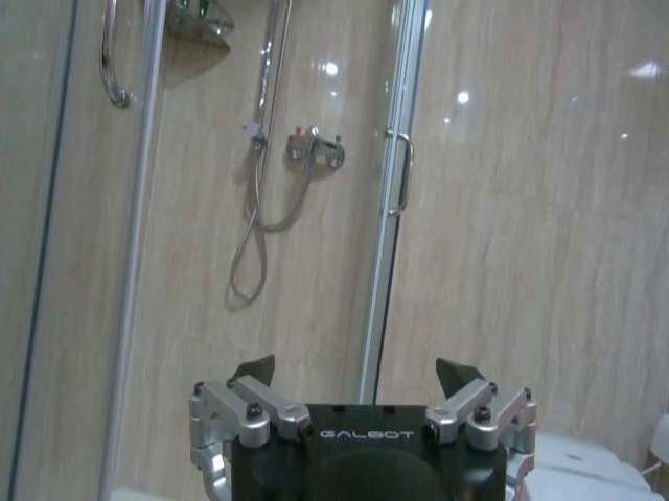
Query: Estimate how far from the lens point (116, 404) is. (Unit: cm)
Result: Roughly 54 cm
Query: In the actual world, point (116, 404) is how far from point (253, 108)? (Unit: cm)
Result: Roughly 92 cm
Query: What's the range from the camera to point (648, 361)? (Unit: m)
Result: Roughly 1.25 m
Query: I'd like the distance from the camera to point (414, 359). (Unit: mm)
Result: Roughly 1237 mm
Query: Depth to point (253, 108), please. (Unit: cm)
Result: Roughly 125 cm
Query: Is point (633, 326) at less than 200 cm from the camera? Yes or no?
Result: Yes
